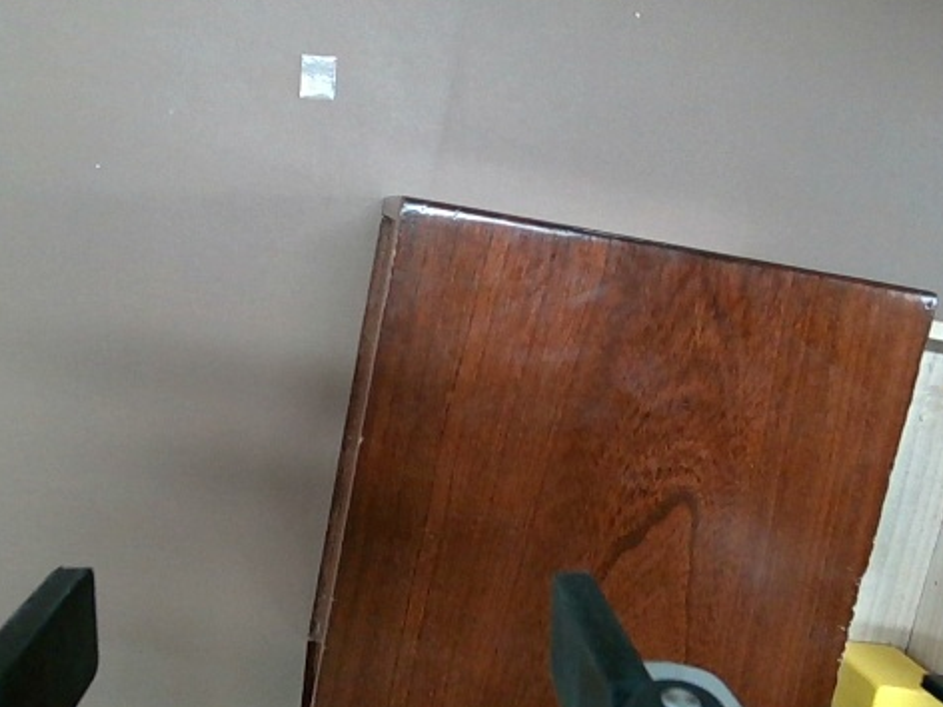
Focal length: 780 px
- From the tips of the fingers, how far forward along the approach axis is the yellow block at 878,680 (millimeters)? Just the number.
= 259
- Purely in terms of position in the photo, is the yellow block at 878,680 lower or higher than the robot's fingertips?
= lower
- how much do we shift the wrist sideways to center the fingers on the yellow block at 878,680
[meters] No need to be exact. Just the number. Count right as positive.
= 0.30
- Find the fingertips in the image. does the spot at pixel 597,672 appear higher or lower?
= lower
